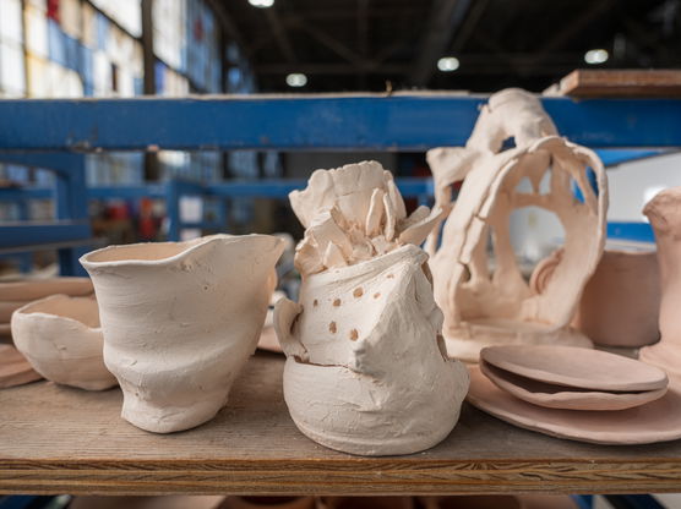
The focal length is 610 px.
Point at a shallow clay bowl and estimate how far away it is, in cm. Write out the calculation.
Position in the image: (576, 367)
Endpoints: (480, 352), (666, 379)
Size in pixels = sqrt((666 - 480)^2 + (379 - 352)^2) = 188 px
True size ≈ 15.5 cm
Distance from the camera = focal length * true size / size in pixels = 610 * 15.5 / 188 = 50.3 cm
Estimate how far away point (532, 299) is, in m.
0.691
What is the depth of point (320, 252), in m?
0.480
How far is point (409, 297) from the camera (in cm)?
43.3
